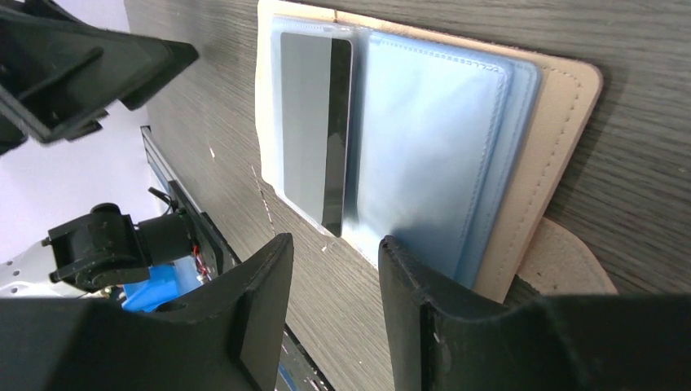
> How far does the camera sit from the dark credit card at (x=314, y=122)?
154 mm
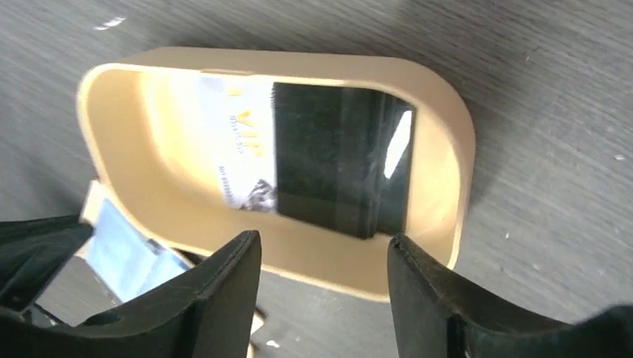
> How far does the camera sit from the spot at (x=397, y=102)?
183 mm
